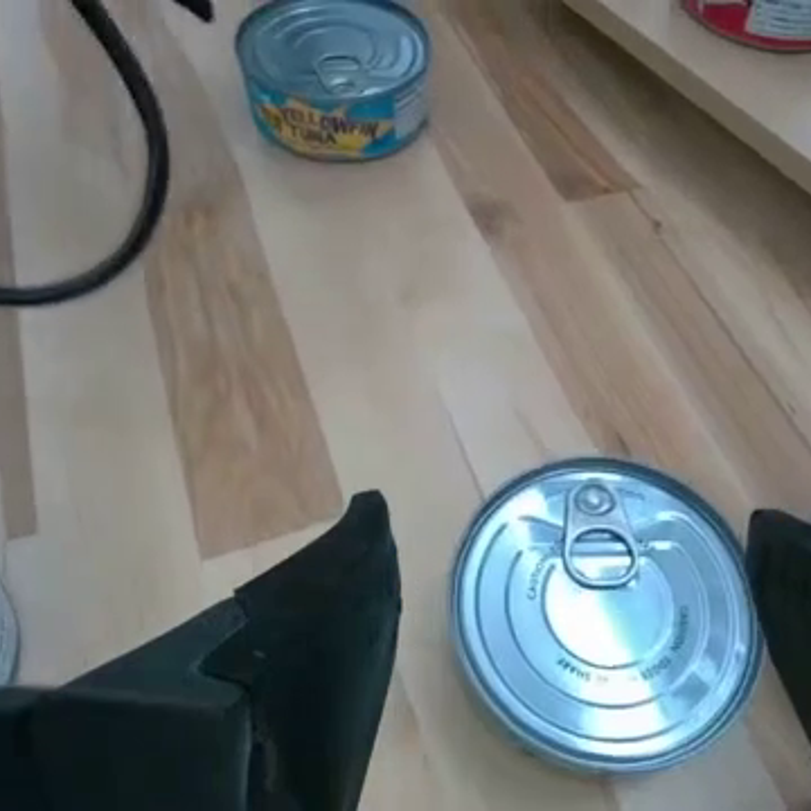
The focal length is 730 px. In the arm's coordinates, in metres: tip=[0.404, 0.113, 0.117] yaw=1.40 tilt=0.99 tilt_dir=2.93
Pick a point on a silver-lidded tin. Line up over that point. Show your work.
Silver-lidded tin: at (607, 598)
Going straight down, the gripper lands at: (535, 693)
Gap right in the picture ≈ 0.019 m
Gap up in the picture ≈ 0.025 m
Picture right, in the arm's axes = (cos(yaw), sin(yaw)) = (cos(1.40), sin(1.40)) = (0.170, 0.985)
Picture up, in the arm's axes = (-sin(yaw), cos(yaw)) = (-0.985, 0.170)
Move = gap right * picture right + gap up * picture up = 0.019 * (0.170, 0.985) + 0.025 * (-0.985, 0.170) = (-0.021, 0.023) m
Goal = tip + move = (0.404, 0.113) + (-0.021, 0.023) = (0.383, 0.136) m
Length of the move = sqrt((-0.021)^2 + 0.023^2) = 0.031 m
Lined up before moving (within 0.02 m)? 0.031 >= 0.02, so no
